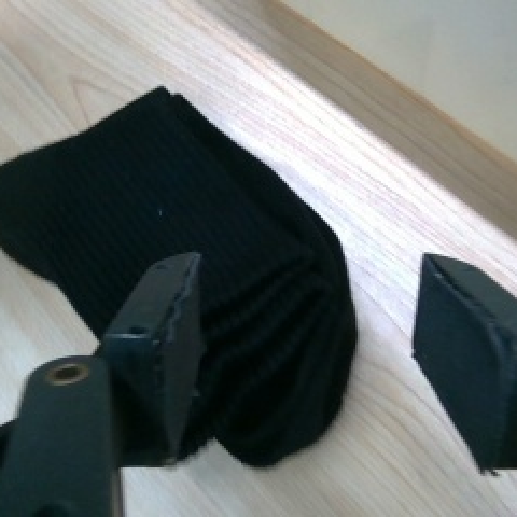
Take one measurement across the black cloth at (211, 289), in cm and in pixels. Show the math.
Actual span ≈ 14.8 cm
Edge pixels: (75, 136), (328, 421)
Span in the image = √((328 - 75)² + (421 - 136)²) = 381 px
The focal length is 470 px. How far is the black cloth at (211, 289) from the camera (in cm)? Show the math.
Depth = focal length × actual span / span in the image = 470 × 14.8 / 381 = 18.3 cm
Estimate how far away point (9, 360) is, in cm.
18.3
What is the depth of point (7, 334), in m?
0.187
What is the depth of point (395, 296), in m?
0.164
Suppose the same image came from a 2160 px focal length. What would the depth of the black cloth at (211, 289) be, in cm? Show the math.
Depth = focal length × actual span / span in the image = 2160 × 14.8 / 381 = 83.9 cm
